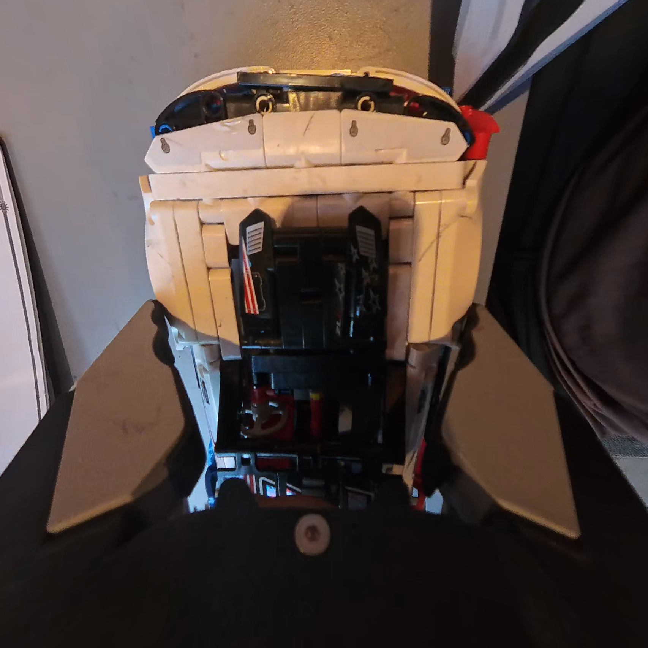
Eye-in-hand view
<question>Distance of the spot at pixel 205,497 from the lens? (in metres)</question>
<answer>0.245 m</answer>
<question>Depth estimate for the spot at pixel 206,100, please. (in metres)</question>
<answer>0.095 m</answer>
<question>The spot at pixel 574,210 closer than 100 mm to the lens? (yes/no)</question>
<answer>no</answer>
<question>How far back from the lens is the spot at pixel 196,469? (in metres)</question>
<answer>0.072 m</answer>
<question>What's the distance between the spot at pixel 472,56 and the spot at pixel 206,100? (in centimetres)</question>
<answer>9.1 cm</answer>
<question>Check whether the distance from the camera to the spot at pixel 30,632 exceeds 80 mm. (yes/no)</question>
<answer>no</answer>
